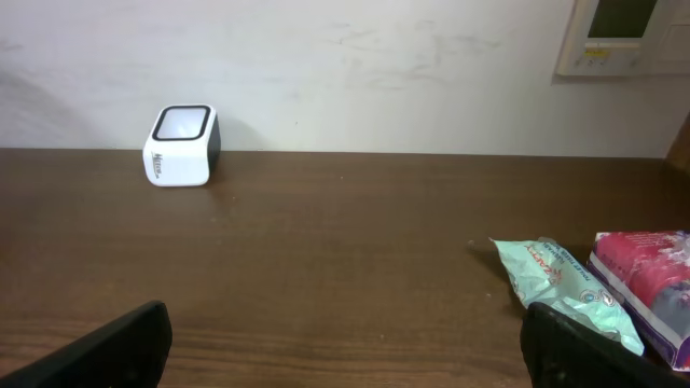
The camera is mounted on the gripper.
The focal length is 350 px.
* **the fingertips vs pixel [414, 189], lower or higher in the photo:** Lower
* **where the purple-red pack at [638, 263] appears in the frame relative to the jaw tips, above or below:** Above
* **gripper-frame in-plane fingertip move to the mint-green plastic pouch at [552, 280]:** Right: 17.9 cm / down: 12.1 cm
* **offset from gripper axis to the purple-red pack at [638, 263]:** Right: 25.2 cm / down: 10.6 cm
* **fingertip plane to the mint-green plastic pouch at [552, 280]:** 16.9 cm
